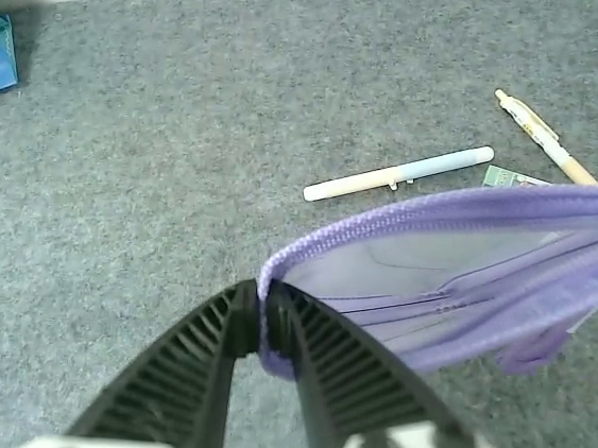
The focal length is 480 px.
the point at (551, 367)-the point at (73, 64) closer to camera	The point at (551, 367)
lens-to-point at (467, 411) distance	28.4 cm
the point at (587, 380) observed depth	28.3 cm
